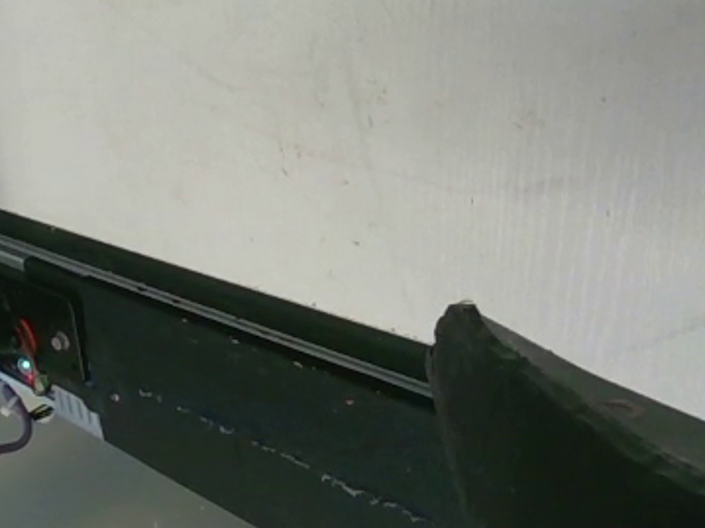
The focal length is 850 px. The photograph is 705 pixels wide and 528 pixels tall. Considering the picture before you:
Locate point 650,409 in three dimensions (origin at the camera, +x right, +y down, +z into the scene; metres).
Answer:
(0.033, 0.016, 0.104)

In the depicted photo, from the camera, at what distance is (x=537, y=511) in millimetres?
113

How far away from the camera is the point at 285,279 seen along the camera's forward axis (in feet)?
1.440

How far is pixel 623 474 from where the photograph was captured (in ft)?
0.301

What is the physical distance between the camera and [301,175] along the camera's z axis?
0.407 metres

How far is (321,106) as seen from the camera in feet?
1.264

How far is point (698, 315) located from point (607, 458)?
25.1 cm

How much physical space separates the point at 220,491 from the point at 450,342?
1.403ft

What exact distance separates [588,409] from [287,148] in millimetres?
318

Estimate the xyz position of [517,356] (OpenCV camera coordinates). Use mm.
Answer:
(21, 12, 120)

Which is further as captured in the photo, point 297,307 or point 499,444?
point 297,307

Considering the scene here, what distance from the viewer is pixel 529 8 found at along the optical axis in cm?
31.8

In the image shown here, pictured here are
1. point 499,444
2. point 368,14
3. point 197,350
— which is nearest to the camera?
point 499,444

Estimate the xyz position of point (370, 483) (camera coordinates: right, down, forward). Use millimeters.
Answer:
(7, 114, 457)

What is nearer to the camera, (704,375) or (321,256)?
(704,375)

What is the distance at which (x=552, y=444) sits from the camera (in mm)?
108

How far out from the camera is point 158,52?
433 mm

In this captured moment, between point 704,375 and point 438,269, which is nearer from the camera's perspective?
point 704,375

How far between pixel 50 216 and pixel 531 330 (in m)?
0.335

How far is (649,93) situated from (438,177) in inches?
3.52

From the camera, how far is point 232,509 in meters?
0.540

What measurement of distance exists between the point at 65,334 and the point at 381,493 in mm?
256

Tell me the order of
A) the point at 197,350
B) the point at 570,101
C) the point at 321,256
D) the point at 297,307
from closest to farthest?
the point at 570,101, the point at 321,256, the point at 297,307, the point at 197,350
